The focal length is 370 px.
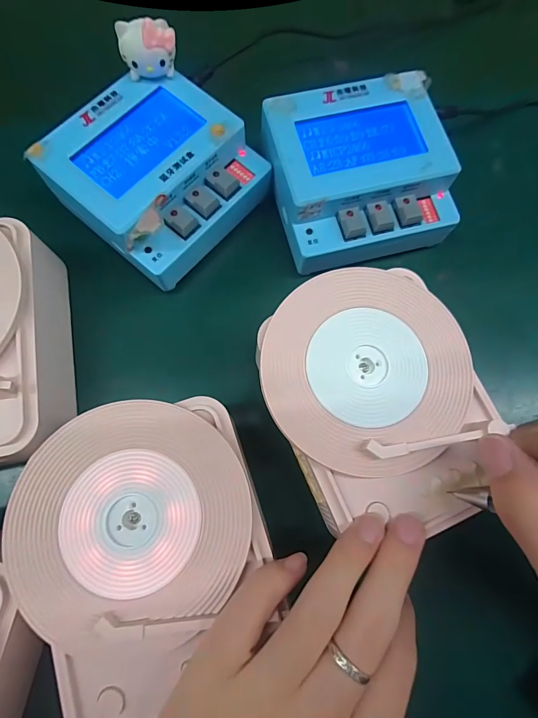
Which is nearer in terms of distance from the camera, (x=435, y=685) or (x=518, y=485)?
(x=518, y=485)

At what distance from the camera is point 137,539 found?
0.16m

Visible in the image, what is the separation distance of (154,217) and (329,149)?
0.11 meters

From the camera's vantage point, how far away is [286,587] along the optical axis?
0.15m

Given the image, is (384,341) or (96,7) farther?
(96,7)

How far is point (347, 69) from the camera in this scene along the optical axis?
30.6 cm

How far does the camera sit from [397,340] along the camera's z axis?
7.18 inches

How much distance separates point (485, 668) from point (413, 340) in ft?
0.59

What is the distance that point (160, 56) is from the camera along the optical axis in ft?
0.67

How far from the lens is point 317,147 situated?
0.21m

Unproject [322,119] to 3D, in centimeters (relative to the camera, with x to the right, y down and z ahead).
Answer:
(3.2, -14.4, 22.0)

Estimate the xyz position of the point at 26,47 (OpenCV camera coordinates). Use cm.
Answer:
(-43.6, -55.9, 65.9)

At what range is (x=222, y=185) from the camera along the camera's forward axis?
0.21 metres

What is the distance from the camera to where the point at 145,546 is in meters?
0.15

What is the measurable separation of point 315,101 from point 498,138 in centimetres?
15.6

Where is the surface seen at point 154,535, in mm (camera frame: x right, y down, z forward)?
(-49, 75, 156)

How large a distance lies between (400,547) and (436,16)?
0.44 meters

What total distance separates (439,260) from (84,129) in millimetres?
232

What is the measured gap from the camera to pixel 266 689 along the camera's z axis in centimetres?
12.6

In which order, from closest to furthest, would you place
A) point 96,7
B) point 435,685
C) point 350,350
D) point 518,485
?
point 518,485
point 350,350
point 435,685
point 96,7

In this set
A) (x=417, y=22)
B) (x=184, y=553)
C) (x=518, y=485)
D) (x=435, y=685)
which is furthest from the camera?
(x=417, y=22)

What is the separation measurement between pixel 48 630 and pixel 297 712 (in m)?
0.10

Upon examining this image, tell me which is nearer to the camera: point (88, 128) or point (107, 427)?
point (107, 427)
